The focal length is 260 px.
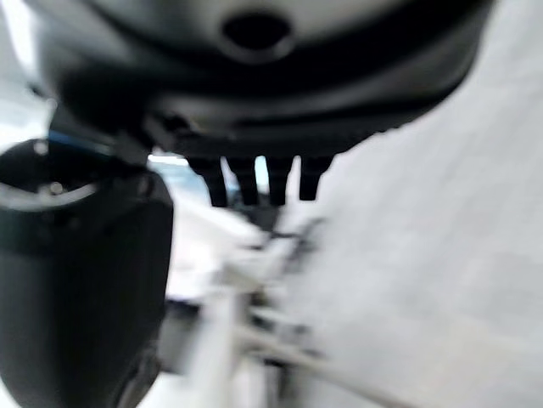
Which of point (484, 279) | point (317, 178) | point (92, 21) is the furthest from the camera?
point (484, 279)

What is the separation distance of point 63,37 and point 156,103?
0.017 m

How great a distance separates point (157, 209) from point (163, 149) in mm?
17

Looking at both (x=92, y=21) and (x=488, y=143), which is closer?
(x=92, y=21)

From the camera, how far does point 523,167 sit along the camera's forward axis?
88.1 centimetres

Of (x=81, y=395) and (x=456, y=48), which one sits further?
(x=81, y=395)

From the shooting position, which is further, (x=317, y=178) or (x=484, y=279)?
(x=484, y=279)

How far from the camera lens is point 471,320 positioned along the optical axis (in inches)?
33.78

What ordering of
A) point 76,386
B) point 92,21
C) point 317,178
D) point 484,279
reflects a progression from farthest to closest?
point 484,279
point 317,178
point 76,386
point 92,21

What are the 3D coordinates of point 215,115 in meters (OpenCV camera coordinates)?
(-0.012, -0.021, 0.055)

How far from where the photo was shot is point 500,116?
1.049 m

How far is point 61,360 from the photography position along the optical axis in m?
0.060

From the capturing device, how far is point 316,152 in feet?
0.251

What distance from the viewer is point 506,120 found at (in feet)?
3.316

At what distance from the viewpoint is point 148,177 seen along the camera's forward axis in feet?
0.224

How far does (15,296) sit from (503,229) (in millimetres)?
1179

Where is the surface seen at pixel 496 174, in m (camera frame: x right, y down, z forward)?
(0.859, -0.145, 0.971)

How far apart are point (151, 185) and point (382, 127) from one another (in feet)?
0.198

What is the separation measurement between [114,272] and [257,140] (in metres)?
0.049

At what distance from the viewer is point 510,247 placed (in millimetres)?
828

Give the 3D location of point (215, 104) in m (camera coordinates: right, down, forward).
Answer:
(-0.011, -0.022, 0.052)

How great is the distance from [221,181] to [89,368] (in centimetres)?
8.0

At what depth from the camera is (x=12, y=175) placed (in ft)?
0.181
